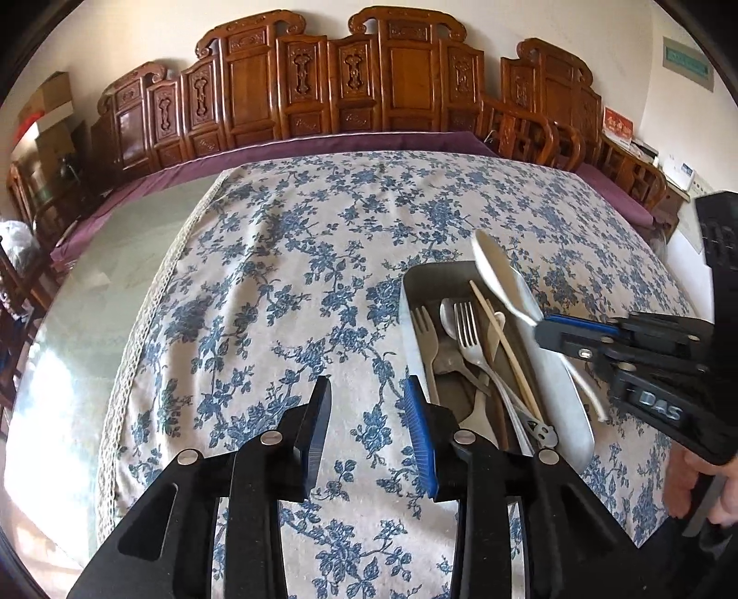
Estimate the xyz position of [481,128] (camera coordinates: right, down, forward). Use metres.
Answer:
(0.513, -0.840, 1.013)

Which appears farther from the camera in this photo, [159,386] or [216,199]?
[216,199]

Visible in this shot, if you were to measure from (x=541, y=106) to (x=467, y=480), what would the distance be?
64.30 inches

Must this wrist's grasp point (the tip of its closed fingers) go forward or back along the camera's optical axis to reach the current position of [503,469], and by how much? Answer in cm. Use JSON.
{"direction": "back", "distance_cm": 6.8}

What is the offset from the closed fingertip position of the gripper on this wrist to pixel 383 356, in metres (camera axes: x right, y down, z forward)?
(0.014, 0.004, 0.125)

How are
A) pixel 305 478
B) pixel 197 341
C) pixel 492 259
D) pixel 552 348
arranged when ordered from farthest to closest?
1. pixel 197 341
2. pixel 492 259
3. pixel 552 348
4. pixel 305 478

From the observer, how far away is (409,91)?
0.944m

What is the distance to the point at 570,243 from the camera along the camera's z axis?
378mm

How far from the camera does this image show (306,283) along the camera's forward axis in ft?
1.038

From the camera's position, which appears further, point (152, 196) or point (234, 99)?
point (234, 99)

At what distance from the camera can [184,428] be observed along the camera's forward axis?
20.4 cm

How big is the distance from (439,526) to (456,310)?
0.189 metres

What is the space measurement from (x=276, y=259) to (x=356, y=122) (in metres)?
1.025

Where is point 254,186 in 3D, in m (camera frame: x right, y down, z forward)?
(-0.217, -0.242, 0.472)

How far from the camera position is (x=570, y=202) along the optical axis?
18.95 inches

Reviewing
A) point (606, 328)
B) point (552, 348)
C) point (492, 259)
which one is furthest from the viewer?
point (492, 259)

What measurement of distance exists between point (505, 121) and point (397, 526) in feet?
4.029

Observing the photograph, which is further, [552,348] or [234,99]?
[234,99]

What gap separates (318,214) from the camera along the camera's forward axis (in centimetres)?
40.5

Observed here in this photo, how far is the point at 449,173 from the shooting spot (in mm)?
509

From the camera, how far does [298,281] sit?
12.49 inches

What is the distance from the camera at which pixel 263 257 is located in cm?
33.9

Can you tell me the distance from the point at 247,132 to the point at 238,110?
0.405 feet

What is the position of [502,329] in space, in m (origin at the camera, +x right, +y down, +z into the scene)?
(0.131, 0.015, 0.255)

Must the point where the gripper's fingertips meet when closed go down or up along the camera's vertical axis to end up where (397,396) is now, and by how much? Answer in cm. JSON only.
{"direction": "down", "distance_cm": 3.5}

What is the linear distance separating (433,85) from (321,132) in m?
0.547

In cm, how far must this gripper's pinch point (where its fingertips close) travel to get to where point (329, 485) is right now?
11.2
